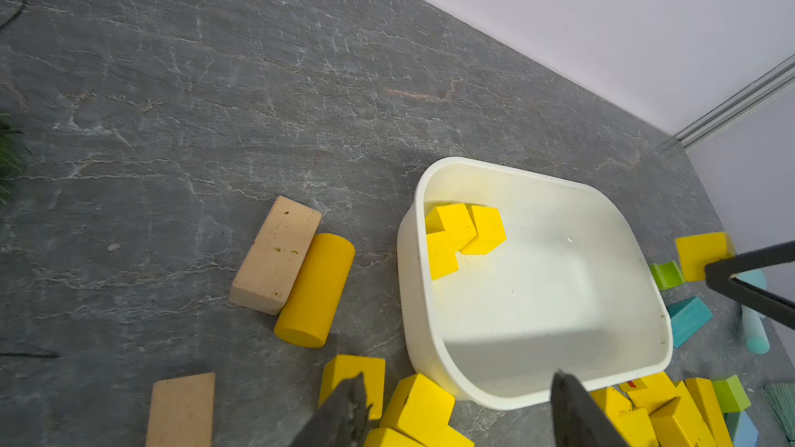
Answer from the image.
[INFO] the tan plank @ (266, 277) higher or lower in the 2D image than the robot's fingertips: higher
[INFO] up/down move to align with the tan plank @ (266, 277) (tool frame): down 0.040 m
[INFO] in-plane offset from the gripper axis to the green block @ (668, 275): right 0.272 m / down 0.192 m
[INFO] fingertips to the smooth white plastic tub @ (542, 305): 0.260 m
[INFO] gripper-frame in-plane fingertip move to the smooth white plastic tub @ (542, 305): right 0.088 m / down 0.150 m
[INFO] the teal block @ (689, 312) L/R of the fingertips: right
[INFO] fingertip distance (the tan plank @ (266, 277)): 0.148 m
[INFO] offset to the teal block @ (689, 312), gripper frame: right 0.278 m / down 0.210 m / forward 0.248 m
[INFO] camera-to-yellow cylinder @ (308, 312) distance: 0.204 m
